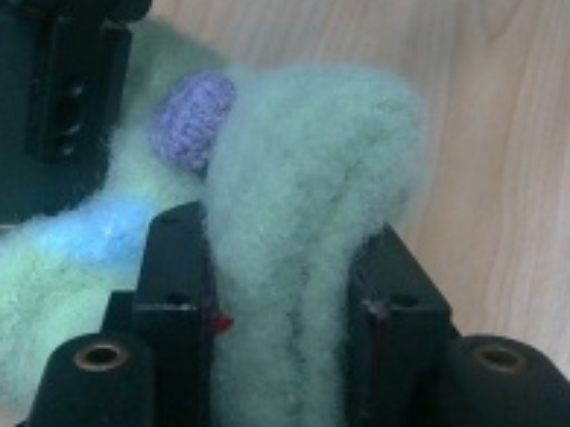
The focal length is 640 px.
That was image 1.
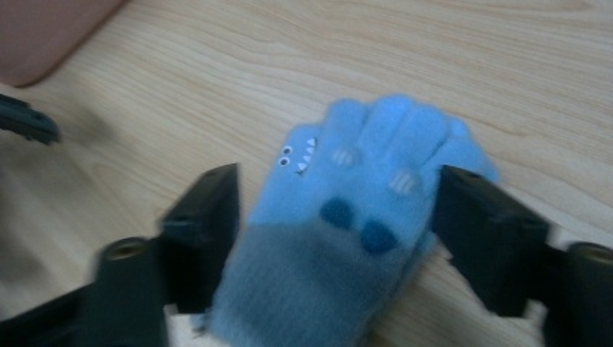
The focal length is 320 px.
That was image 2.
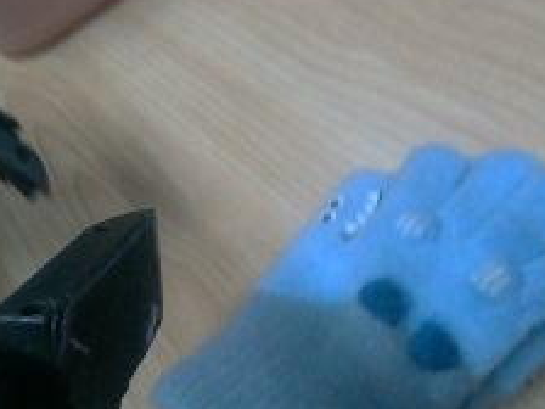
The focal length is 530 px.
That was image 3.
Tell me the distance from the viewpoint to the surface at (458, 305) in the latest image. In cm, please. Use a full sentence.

The surface at (458, 305) in the latest image lies at roughly 14.1 cm from the camera.

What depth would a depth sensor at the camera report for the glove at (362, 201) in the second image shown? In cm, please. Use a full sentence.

From where the picture was taken, the glove at (362, 201) in the second image shown is about 13.1 cm away.

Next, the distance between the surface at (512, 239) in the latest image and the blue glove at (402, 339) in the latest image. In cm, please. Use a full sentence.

A straight line from the surface at (512, 239) in the latest image to the blue glove at (402, 339) in the latest image would be 4.5 cm long.

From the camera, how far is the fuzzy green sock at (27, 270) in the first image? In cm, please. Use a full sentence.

The camera is separated from the fuzzy green sock at (27, 270) in the first image by 9.0 cm.

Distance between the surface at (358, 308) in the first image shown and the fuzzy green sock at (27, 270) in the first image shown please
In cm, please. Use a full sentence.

The surface at (358, 308) in the first image shown and the fuzzy green sock at (27, 270) in the first image shown are 4.8 cm apart.

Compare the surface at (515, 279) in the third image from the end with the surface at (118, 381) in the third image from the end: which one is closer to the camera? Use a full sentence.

From the camera's viewpoint, the closer of the surface at (515, 279) in the third image from the end and the surface at (118, 381) in the third image from the end is the surface at (118, 381) in the third image from the end.

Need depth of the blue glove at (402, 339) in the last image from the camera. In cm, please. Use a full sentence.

The picture puts the blue glove at (402, 339) in the last image at a depth of 13.9 cm.

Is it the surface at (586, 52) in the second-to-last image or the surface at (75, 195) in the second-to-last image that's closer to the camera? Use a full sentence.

Checking the surface at (586, 52) in the second-to-last image against the surface at (75, 195) in the second-to-last image, the one with less depth is the surface at (586, 52) in the second-to-last image.

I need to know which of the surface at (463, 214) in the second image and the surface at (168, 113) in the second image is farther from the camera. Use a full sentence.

Of the surface at (463, 214) in the second image and the surface at (168, 113) in the second image, the more remote from the camera is the surface at (168, 113) in the second image.

